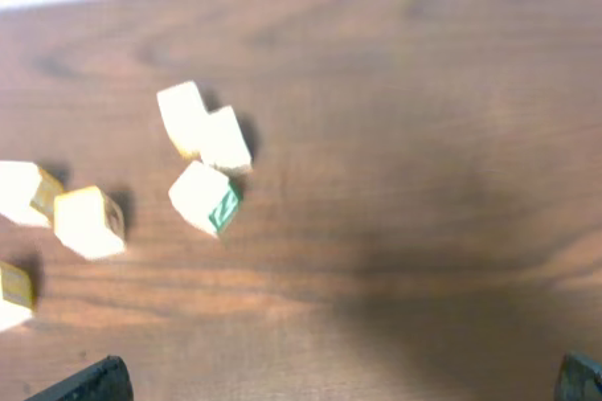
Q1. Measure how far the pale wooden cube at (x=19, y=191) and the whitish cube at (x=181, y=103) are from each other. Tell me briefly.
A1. Close to 124 millimetres.

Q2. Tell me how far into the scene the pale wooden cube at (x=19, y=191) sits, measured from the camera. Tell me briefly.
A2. I'd estimate 289 millimetres.

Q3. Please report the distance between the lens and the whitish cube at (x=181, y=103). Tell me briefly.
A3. Somewhere near 310 millimetres.

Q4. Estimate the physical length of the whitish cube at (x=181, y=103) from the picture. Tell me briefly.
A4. around 51 millimetres

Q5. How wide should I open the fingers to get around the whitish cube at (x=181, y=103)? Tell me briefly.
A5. Around 30 millimetres, I'd say.

